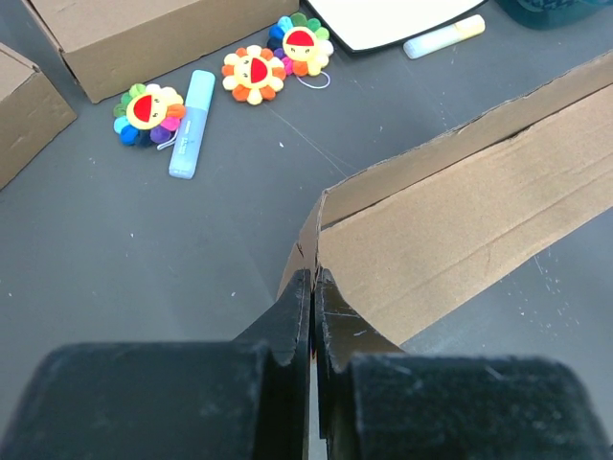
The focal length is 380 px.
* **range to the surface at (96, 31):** 0.329 metres
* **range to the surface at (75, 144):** 0.357 metres
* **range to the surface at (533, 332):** 0.362 metres
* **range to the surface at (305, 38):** 0.410 metres
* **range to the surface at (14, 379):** 0.290 metres
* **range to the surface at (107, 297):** 0.318 metres
